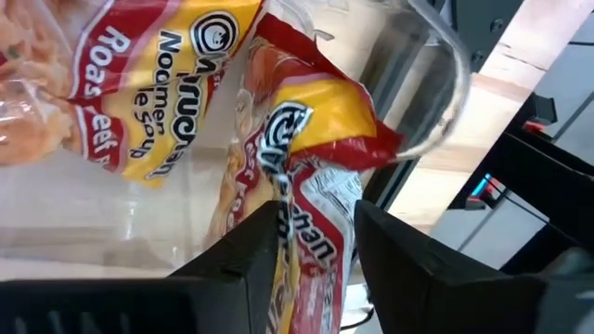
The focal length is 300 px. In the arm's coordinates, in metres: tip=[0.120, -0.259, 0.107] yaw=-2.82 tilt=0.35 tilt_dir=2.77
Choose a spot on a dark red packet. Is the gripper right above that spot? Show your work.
Dark red packet: at (321, 159)
Where the gripper would land: (324, 216)
Gap right in the picture ≈ -0.001 m
Gap up in the picture ≈ 0.022 m
Picture right, in the arm's axes = (cos(yaw), sin(yaw)) = (cos(-2.82), sin(-2.82)) = (-0.949, -0.316)
Picture up, in the arm's axes = (-sin(yaw), cos(yaw)) = (0.316, -0.949)
Move = gap right · picture right + gap up · picture up = -0.001 · (-0.949, -0.316) + 0.022 · (0.316, -0.949) = (0.008, -0.021) m
Target = tip + move = (0.120, -0.259) + (0.008, -0.021) = (0.128, -0.280) m
Distance to move = √(0.008² + (-0.021)²) = 0.022 m
Lined up (within 0.02 m)? 0.022 ≥ 0.02, so no
